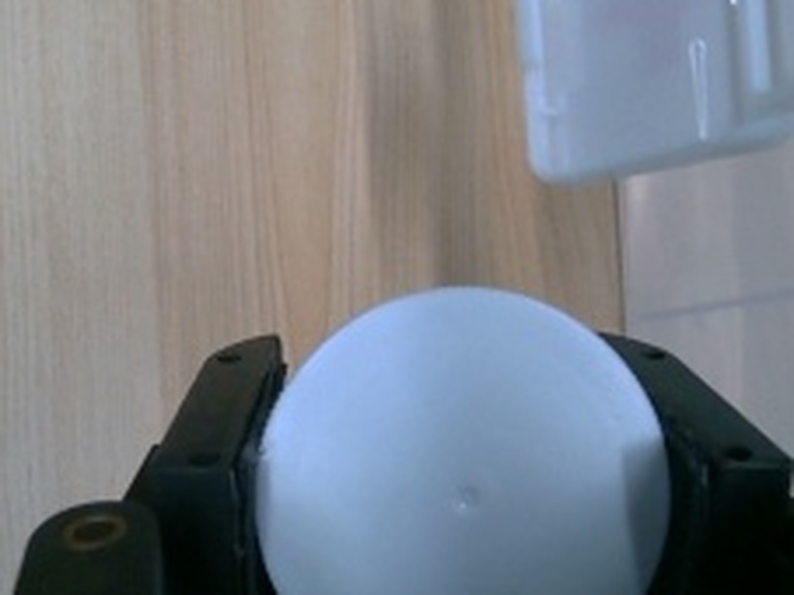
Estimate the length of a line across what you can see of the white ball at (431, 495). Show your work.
Real size ≈ 4.2 cm
Opposite edges: (260, 495), (666, 495)
Size in the image = 666 − 260 = 406 px
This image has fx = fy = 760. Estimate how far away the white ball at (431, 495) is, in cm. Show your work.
Distance from the camera = focal length × real size ÷ size in the image = 760 × 4.2 ÷ 406 = 7.9 cm
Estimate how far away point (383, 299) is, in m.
0.205
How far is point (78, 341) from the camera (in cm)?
19.7
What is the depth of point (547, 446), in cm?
7.7
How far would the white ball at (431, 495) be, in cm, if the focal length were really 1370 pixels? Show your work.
Distance from the camera = focal length × real size ÷ size in the image = 1370 × 4.2 ÷ 406 = 14.2 cm
